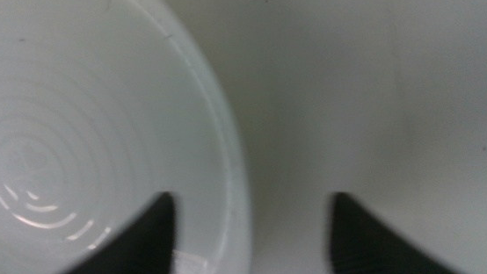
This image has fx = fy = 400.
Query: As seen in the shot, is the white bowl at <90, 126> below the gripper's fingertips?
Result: Nope.
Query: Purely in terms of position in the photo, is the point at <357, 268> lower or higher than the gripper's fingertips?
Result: In the photo, the point at <357, 268> appears lower than the gripper's fingertips.
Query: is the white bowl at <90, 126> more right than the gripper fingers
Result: nope
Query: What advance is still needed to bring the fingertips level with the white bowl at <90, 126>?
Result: That'd be 4 centimeters.
